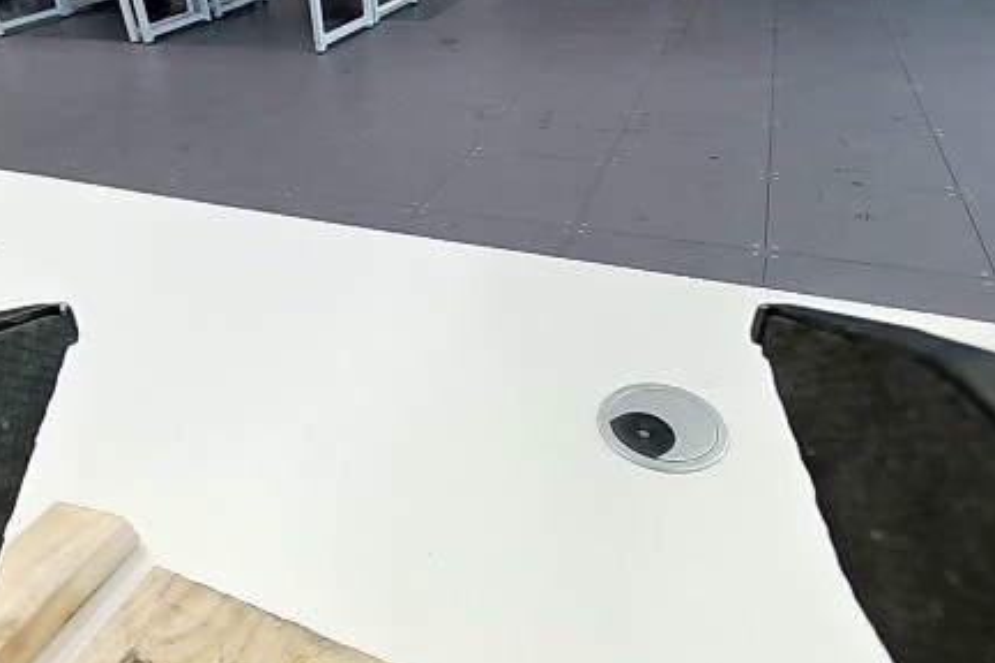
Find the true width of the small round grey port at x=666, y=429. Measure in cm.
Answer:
5.6
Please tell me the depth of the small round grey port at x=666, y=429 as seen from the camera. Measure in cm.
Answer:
32.6
